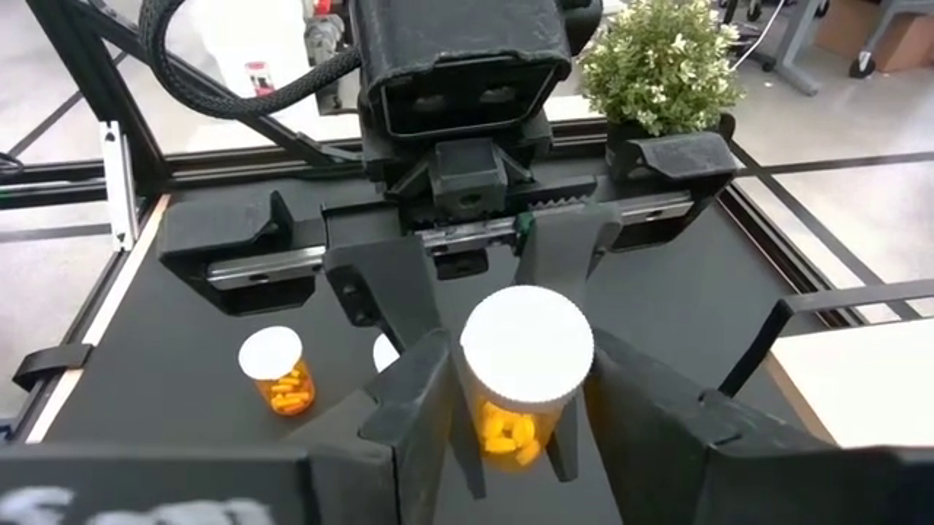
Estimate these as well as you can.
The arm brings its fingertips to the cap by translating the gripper zero centimetres to the right, one centimetre up and one centimetre back.
